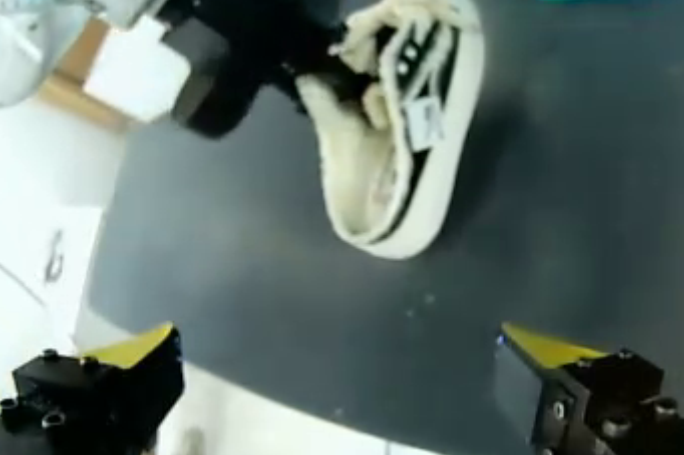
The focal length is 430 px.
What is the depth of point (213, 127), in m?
0.254
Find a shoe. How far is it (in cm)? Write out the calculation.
Pixel: (412, 27)
Edges: (298, 86), (467, 130)
Size in the image = √((467 − 298)² + (130 − 86)²) = 175 px
Physical size ≈ 12.6 cm
Distance = focal length × physical size ÷ size in the image = 430 × 12.6 ÷ 175 = 31.0 cm
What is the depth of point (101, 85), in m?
0.623
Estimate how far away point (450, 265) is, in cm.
29.7
